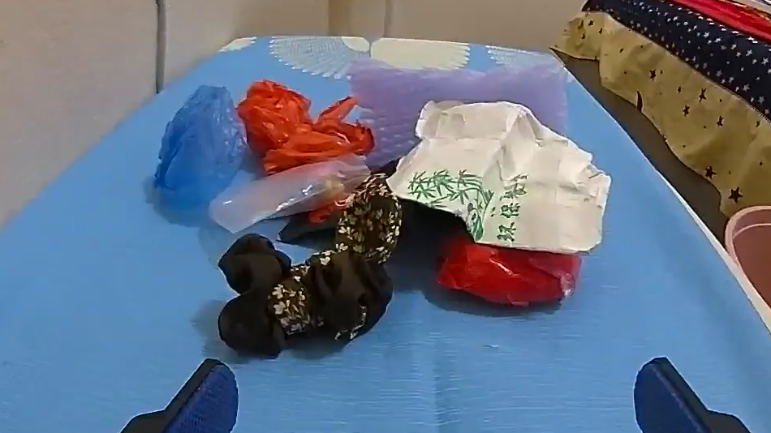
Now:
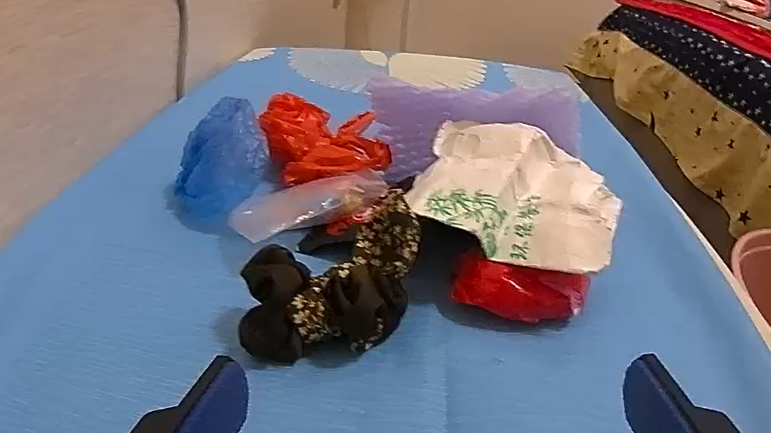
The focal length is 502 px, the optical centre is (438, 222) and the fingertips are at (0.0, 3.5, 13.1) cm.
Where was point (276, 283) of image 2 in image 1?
[254, 273]
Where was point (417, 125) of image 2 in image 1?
[400, 108]
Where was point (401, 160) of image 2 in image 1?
[384, 144]
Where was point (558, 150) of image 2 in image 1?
[544, 128]
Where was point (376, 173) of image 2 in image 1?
[358, 157]
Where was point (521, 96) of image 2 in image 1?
[505, 74]
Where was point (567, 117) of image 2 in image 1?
[553, 95]
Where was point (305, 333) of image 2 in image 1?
[287, 324]
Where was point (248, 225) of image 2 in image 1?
[228, 215]
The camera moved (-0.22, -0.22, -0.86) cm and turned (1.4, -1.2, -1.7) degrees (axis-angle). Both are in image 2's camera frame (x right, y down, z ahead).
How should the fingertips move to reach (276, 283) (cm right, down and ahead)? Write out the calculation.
Match in image 1: (254, 273)
Lens distortion: too large to triangulate
Depth ≈ 20.6 cm
Right of the camera ≈ -7.0 cm
Down from the camera ≈ 2.6 cm
Offset = (right, down, depth) - fingertips = (-7.0, 2.6, 20.6) - (0.0, 3.5, 13.1) = (-7.0, -0.9, 7.5) cm
Is that point where the fingertips would close? no
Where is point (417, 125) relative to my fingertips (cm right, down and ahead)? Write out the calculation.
Match in image 1: (400, 108)
Lens distortion: small
Without the rotation = (400, 108) rotated by (-1.4, 1.2, 1.7) degrees = (414, 120)
Shift in y = 120 - 125 = -5 px, too small to triangulate
Depth ≈ 33.0 cm
Right of the camera = (x - centre x) * depth / focal length = (417 - 438) * 33.0 / 502 = -1.4 cm
Down from the camera = (y - centre y) * depth / focal length = (125 - 222) * 33.0 / 502 = -6.4 cm
Offset = (right, down, depth) - fingertips = (-1.4, -6.4, 33.0) - (0.0, 3.5, 13.1) = (-1.4, -9.9, 19.9) cm
Is that point where the fingertips would close? no
